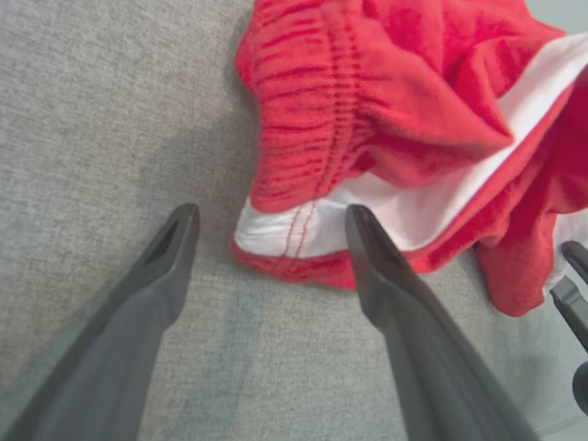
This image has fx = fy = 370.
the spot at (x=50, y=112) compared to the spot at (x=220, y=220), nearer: The spot at (x=50, y=112).
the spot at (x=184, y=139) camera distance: 0.11 metres.
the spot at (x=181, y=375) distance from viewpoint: 0.10 metres.
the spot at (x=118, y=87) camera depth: 0.10 metres.
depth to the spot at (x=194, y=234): 0.10 metres.
